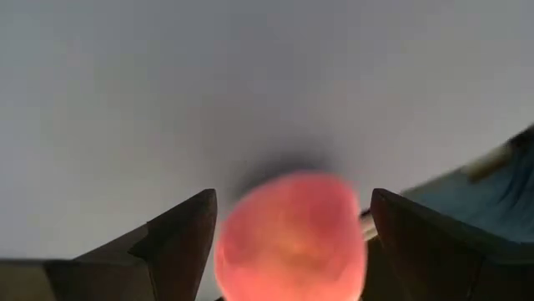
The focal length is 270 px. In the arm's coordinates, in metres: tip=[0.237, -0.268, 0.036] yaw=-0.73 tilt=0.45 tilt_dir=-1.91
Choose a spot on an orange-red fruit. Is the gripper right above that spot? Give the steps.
Orange-red fruit: pixel (292, 253)
Going straight down, the gripper lands at: (276, 143)
Error right in the picture ≈ -0.003 m
Error up in the picture ≈ -0.024 m
Picture right, in the arm's axes = (cos(yaw), sin(yaw)) = (cos(-0.73), sin(-0.73)) = (0.745, -0.667)
Picture up, in the arm's axes = (-sin(yaw), cos(yaw)) = (0.667, 0.745)
Move = error right × picture right + error up × picture up = -0.003 × (0.745, -0.667) + (-0.024) × (0.667, 0.745) = (-0.018, -0.016) m
Target = tip + move = (0.237, -0.268) + (-0.018, -0.016) = (0.219, -0.284) m
Length of the move = √((-0.018)² + (-0.016)²) = 0.024 m
Lined up (within 0.02 m)? 0.024 ≥ 0.02, so no
